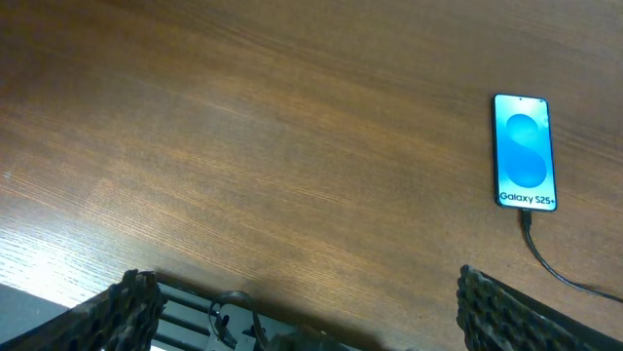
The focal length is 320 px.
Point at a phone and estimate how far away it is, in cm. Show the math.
Pixel: (522, 130)
Edge pixels: (493, 154), (552, 152)
Size in pixels = sqrt((552 - 493)^2 + (154 - 152)^2) = 59 px
Real size ≈ 7.9 cm
Distance from the camera = focal length * real size / size in pixels = 320 * 7.9 / 59 = 42.8 cm
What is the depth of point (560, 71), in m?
0.455
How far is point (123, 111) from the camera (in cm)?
40.9
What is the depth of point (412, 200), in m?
0.397
